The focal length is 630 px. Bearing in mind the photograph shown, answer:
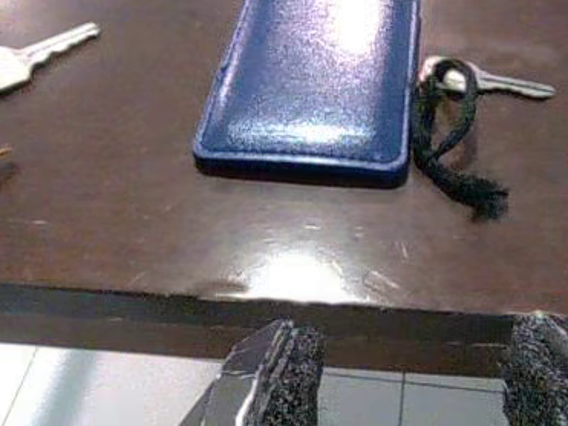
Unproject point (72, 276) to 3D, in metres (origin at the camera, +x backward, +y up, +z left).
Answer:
(-0.187, -0.019, 0.061)

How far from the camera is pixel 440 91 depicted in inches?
8.78

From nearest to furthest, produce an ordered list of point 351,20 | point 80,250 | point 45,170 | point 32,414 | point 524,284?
point 524,284 → point 80,250 → point 45,170 → point 351,20 → point 32,414

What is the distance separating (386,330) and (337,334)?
1.5 centimetres

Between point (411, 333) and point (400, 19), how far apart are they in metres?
0.125

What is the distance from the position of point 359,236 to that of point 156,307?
0.063m

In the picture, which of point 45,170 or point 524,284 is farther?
point 45,170

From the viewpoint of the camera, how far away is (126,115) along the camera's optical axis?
23.1 cm

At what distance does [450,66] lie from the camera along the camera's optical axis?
0.225m

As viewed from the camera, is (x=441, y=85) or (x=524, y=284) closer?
(x=524, y=284)

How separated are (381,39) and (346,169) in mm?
62

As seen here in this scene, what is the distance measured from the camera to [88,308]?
192 millimetres

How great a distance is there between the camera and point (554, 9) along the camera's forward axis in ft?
0.830

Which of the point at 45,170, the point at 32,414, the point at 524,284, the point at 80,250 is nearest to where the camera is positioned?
the point at 524,284

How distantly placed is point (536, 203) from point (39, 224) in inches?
6.13

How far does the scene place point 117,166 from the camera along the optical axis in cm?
21.5

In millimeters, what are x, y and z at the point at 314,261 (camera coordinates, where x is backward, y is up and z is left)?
(-183, -15, -10)

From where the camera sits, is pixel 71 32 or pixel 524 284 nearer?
pixel 524 284

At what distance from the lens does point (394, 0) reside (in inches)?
9.68

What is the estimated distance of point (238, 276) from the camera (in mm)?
182

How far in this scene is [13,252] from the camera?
0.641 ft

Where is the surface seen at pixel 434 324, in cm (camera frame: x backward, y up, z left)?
(-17.3, -3.2, -4.3)

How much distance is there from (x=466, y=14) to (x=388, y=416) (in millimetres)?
702
